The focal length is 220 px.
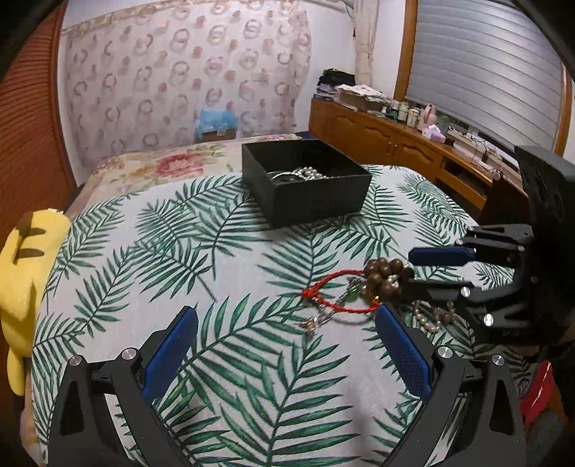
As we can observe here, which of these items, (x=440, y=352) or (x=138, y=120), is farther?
(x=138, y=120)

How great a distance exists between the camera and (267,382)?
0.422 feet

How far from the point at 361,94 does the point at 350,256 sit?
1.699m

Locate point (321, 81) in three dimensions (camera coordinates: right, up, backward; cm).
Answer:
(34.4, 165.8, -178.5)

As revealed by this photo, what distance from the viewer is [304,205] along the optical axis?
23.2 cm

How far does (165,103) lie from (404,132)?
6.219 feet

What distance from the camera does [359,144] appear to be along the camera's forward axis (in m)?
1.581

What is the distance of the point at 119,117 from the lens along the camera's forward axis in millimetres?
1252

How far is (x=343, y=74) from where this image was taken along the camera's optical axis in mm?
1636

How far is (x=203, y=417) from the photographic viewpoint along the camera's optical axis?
10.3 cm

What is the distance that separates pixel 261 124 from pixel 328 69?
3.088ft

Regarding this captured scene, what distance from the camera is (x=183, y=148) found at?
3.740ft

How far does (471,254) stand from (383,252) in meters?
0.106

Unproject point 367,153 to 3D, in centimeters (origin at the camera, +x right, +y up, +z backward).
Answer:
(62.2, 70.7, -153.4)

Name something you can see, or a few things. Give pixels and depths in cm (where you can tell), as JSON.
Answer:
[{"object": "red cord bracelet", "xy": [338, 291]}, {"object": "yellow plush toy", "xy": [21, 273]}, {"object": "black box", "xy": [316, 198], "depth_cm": 23.1}, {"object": "palm-leaf-print cloth", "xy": [222, 252], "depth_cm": 21.0}]

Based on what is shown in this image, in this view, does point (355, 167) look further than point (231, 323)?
Yes

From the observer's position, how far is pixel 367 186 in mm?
251

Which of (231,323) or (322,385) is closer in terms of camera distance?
(322,385)
